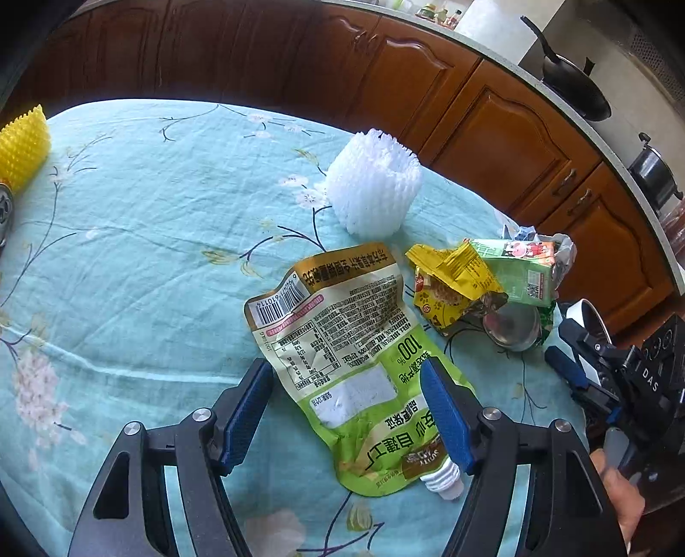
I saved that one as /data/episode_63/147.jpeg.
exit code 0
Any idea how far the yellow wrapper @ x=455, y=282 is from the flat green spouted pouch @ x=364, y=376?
3.0 in.
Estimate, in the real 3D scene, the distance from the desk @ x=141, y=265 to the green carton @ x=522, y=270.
9.5 in.
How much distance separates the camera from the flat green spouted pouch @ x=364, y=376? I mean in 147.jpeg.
4.9 in.
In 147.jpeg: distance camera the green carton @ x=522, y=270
5.9 in.
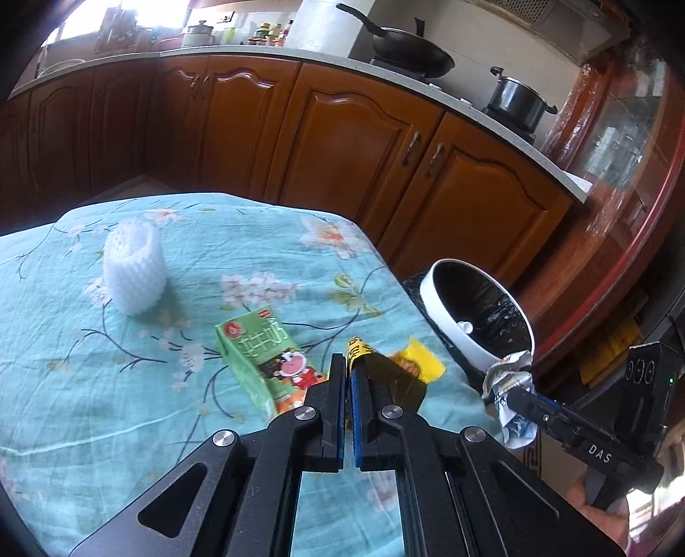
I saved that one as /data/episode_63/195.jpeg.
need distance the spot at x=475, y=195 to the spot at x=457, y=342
21.7 in.
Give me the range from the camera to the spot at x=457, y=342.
11.2 in.
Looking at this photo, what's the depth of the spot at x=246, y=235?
12.1 in.
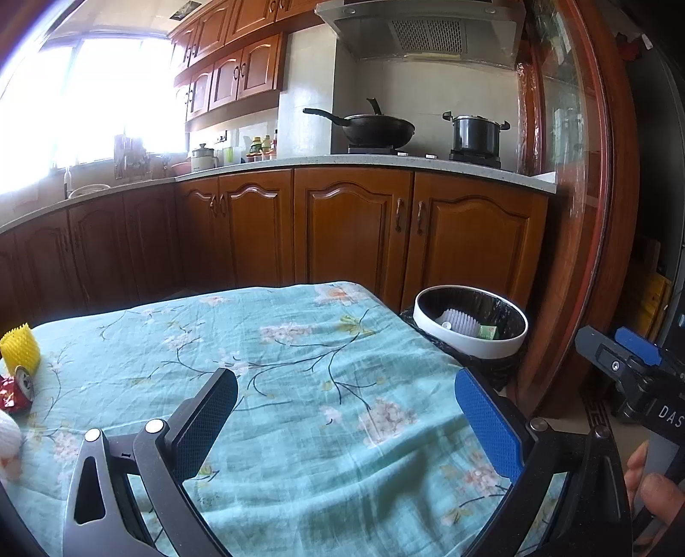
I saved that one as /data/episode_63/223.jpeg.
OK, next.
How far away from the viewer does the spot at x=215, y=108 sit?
49.4 in.
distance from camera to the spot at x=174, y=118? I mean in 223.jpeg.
55.4 in.
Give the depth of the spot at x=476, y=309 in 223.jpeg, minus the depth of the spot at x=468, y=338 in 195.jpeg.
8.8 in.
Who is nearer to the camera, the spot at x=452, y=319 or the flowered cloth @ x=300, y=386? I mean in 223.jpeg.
The flowered cloth @ x=300, y=386.
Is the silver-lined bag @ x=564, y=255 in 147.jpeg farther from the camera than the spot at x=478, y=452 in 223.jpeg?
No.
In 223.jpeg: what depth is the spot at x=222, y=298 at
18.1 in.
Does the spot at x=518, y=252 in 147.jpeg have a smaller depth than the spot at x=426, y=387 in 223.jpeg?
Yes.
